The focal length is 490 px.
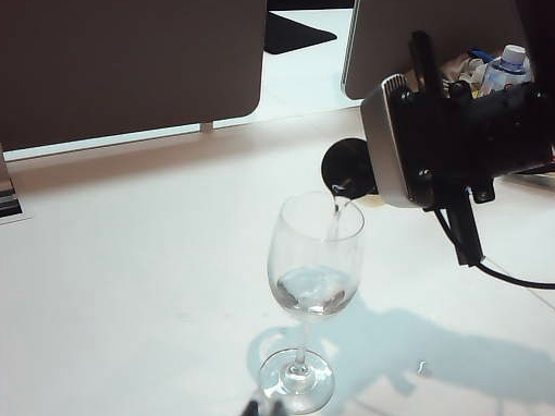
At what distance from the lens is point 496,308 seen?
23.39 inches

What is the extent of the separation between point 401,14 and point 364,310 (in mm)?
651

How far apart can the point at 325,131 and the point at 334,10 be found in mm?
994

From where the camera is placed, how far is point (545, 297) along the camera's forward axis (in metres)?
0.62

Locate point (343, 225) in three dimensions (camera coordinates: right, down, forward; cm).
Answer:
(5.3, 1.5, 39.6)

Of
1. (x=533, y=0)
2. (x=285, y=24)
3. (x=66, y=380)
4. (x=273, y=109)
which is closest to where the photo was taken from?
(x=533, y=0)

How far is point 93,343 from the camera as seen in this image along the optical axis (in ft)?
1.68

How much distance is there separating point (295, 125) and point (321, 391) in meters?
0.60

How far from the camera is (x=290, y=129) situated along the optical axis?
3.141 feet

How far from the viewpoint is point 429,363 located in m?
0.52

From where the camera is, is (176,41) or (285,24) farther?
(285,24)

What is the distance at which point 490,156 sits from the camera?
12.60 inches

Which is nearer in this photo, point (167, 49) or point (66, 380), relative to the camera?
point (66, 380)

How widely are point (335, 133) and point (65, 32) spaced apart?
1.594 ft

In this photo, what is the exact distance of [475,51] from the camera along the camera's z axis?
1031 mm

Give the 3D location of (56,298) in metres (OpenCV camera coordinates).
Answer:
(-0.240, 0.099, 0.558)

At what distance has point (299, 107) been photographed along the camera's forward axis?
1.05 metres

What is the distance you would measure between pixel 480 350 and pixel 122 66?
2.064 feet

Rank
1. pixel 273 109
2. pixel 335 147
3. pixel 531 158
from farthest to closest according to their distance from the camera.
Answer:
pixel 273 109, pixel 335 147, pixel 531 158

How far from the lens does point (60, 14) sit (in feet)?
2.24

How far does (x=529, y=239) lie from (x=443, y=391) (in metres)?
0.34

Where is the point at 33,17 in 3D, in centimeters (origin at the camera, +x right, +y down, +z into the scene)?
(-31.3, -24.4, 66.8)
